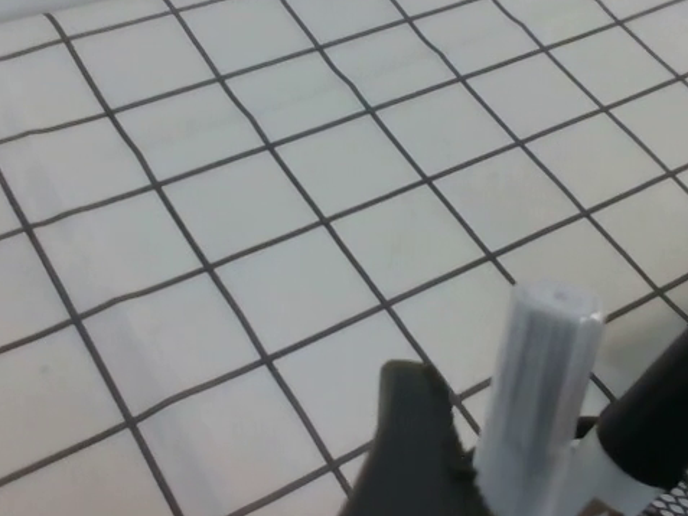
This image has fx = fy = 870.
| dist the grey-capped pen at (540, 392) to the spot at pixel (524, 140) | 23.3 cm. |
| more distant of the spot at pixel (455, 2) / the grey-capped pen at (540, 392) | The spot at pixel (455, 2). |
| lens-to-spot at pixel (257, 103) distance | 34.4 cm. |
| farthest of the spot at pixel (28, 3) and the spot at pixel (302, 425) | The spot at pixel (28, 3). |
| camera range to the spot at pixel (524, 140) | 35.7 cm. |
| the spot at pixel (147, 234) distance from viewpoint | 30.1 cm. |
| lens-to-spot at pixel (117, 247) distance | 29.6 cm. |
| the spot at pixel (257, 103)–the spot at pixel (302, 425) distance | 13.7 cm. |
